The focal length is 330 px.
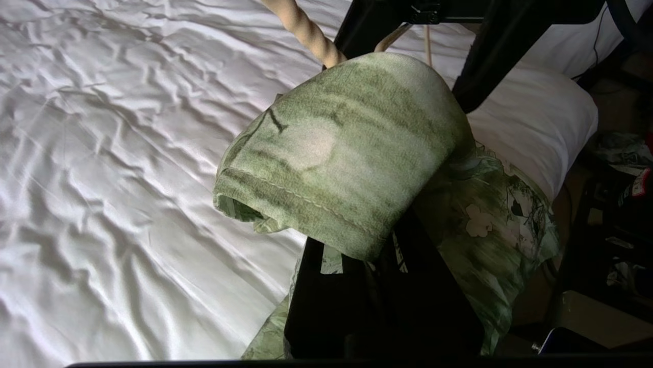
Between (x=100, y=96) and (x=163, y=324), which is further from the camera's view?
(x=100, y=96)

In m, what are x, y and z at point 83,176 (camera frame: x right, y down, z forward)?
(-0.322, -0.018, 0.439)

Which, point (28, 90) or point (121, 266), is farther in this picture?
point (28, 90)

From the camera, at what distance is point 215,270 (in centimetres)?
38.5

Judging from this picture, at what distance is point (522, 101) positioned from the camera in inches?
21.33

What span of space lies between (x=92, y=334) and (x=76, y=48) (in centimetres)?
47.8

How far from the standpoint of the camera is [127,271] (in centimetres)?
38.0

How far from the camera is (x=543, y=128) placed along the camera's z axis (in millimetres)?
527

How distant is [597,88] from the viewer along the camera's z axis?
1.378 m

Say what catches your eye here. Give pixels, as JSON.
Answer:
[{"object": "shirt", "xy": [347, 148]}]

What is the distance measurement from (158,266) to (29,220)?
179mm

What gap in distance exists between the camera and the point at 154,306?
36.1 cm

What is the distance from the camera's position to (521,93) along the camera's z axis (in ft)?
1.801

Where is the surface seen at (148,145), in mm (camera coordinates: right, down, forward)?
(-248, -62, 463)

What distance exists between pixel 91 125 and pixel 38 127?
0.075 m

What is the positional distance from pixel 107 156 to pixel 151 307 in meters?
0.229

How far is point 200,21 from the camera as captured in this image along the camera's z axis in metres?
0.580
